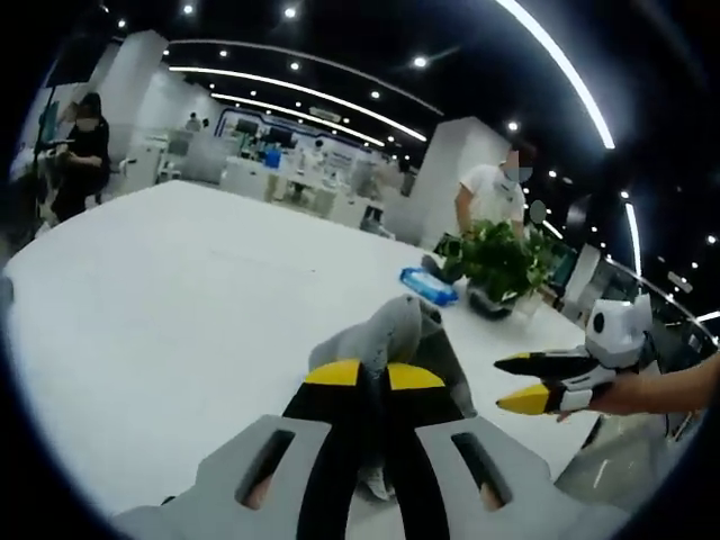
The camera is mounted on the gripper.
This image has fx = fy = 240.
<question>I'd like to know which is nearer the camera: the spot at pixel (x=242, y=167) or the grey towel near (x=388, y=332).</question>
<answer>grey towel near (x=388, y=332)</answer>
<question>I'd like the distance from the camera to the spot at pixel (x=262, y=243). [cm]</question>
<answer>57.8</answer>
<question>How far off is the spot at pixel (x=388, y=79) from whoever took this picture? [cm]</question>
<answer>308.0</answer>
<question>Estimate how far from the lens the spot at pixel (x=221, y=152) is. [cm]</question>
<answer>179.8</answer>
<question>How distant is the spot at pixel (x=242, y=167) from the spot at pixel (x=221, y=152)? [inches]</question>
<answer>14.8</answer>
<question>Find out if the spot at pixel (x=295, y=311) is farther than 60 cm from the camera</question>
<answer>No</answer>
